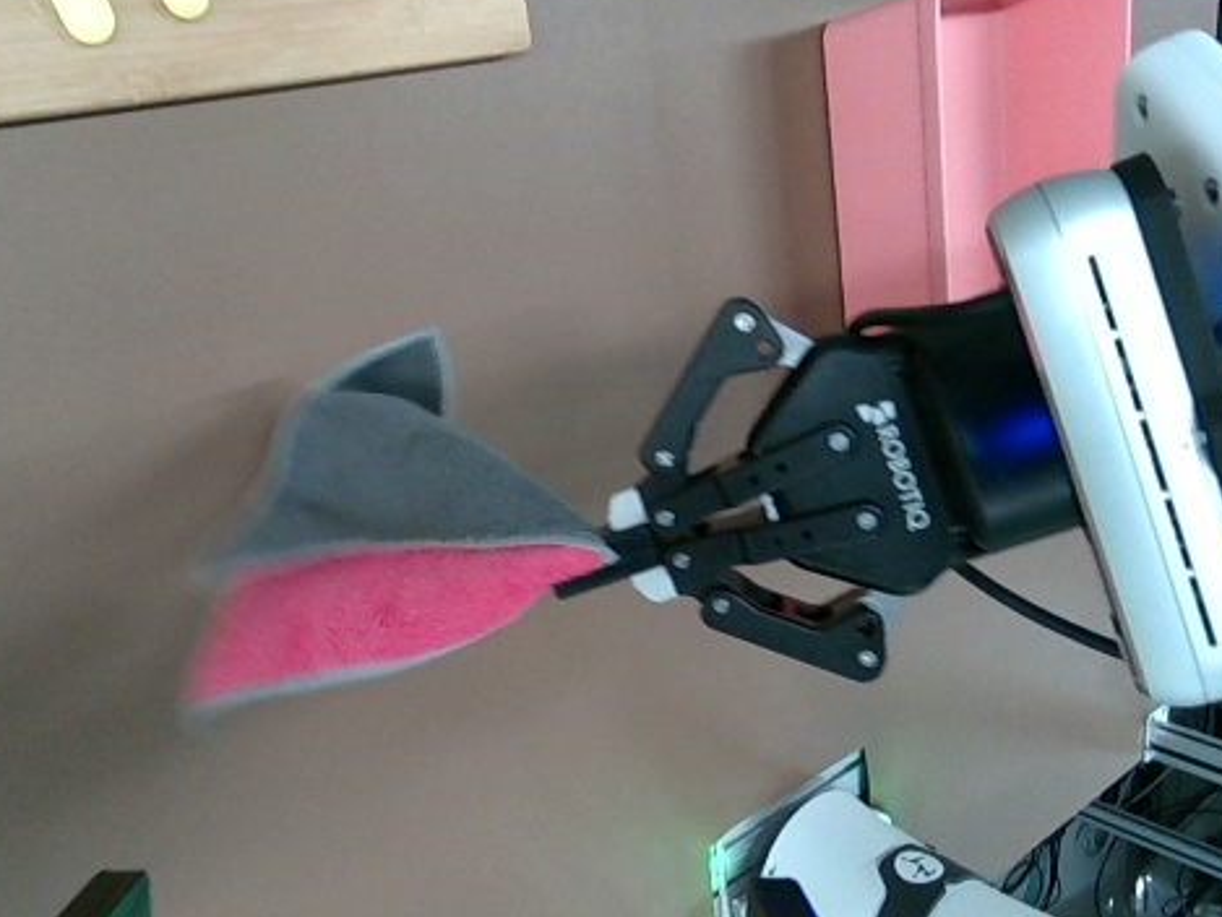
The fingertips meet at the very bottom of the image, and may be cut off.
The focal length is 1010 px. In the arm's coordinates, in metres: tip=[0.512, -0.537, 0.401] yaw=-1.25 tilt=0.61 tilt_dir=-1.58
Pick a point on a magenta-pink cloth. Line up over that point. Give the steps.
Magenta-pink cloth: at (342, 618)
Where the gripper would land: (34, 465)
Error right in the picture ≈ 0.061 m
Error up in the picture ≈ -0.025 m
Picture right, in the arm's axes = (cos(yaw), sin(yaw)) = (cos(-1.25), sin(-1.25)) = (0.315, -0.949)
Picture up, in the arm's axes = (-sin(yaw), cos(yaw)) = (0.949, 0.315)
Move = error right · picture right + error up · picture up = 0.061 · (0.315, -0.949) + (-0.025) · (0.949, 0.315) = (-0.005, -0.066) m
Target = tip + move = (0.512, -0.537) + (-0.005, -0.066) = (0.507, -0.603) m
Distance to move = √((-0.005)² + (-0.066)²) = 0.066 m
Lined up before the move (within 0.02 m)? 0.066 ≥ 0.02, so no
